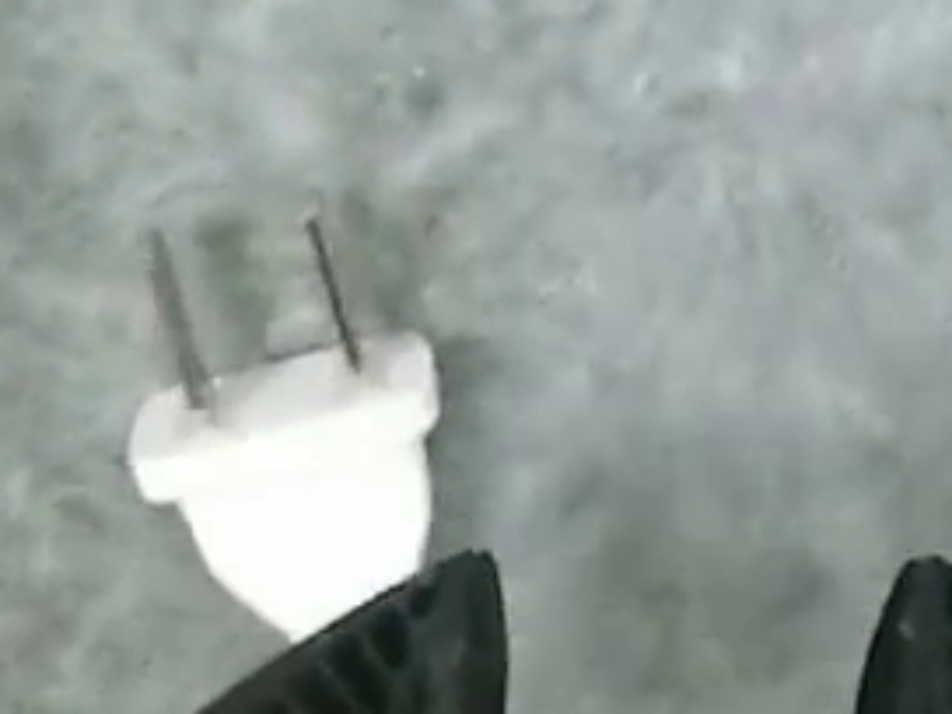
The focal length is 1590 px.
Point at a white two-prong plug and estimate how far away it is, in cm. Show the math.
Location: (292, 460)
Edges: (139, 420), (425, 438)
Apparent size = √((425 − 139)² + (438 − 420)²) = 287 px
Physical size ≈ 2.4 cm
Depth = focal length × physical size ÷ apparent size = 1590 × 2.4 ÷ 287 = 13.3 cm
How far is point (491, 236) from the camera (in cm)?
13.4
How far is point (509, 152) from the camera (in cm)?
13.2
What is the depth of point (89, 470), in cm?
13.8
